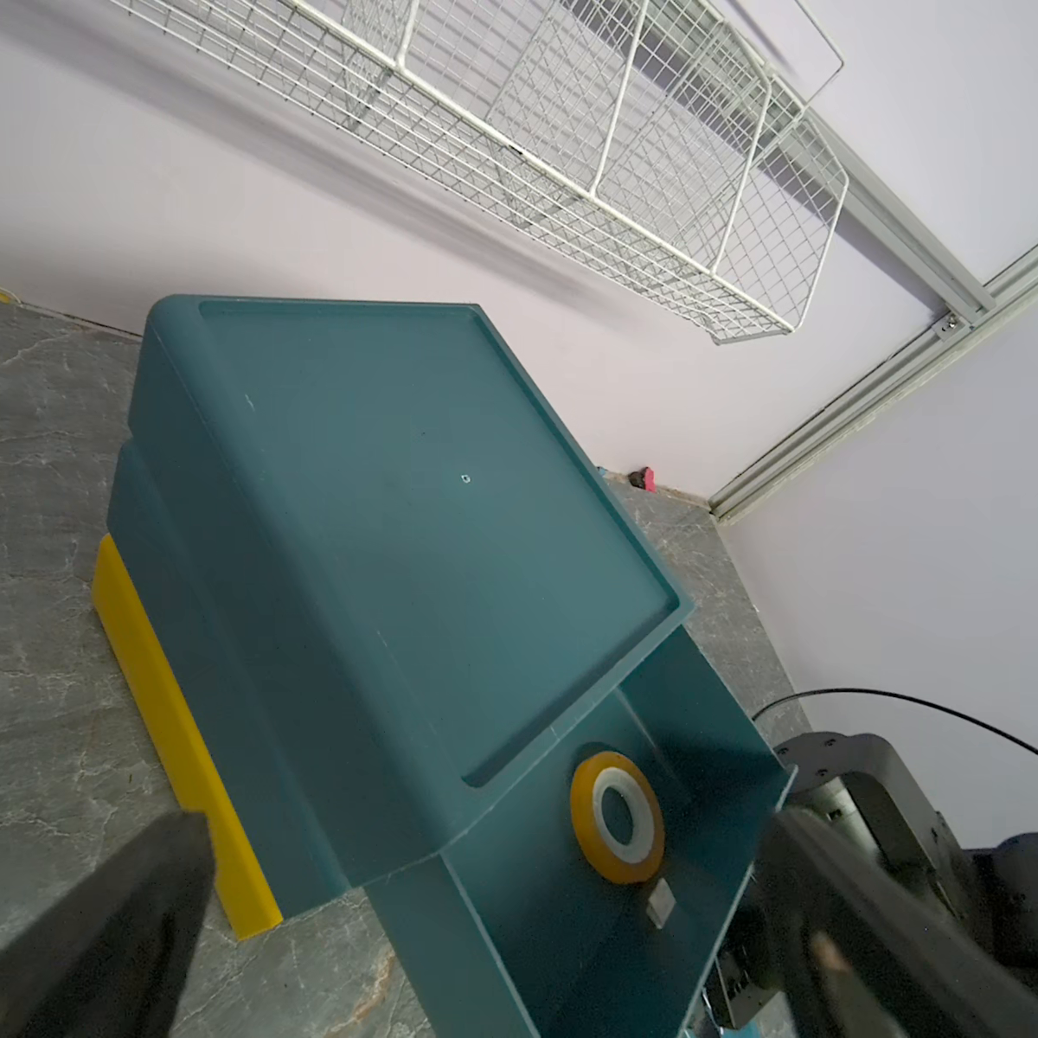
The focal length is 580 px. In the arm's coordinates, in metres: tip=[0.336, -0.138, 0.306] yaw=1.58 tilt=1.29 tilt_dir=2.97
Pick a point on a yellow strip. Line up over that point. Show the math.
Yellow strip: at (244, 892)
Spot straight below the gripper: (147, 1014)
Gap right in the image ~ 0.020 m
Gap up in the image ~ 0.041 m
Image right, in the arm's axes = (cos(yaw), sin(yaw)) = (cos(1.58), sin(1.58)) = (-0.009, 1.000)
Image up, in the arm's axes = (-sin(yaw), cos(yaw)) = (-1.000, -0.009)
Move = gap right * image right + gap up * image up = 0.020 * (-0.009, 1.000) + 0.041 * (-1.000, -0.009) = (-0.041, 0.020) m
Target = tip + move = (0.336, -0.138) + (-0.041, 0.020) = (0.295, -0.118) m
Length of the move = sqrt((-0.041)**2 + 0.020**2) = 0.046 m
Already lined up (within 0.02 m)? 0.046 >= 0.02, so no
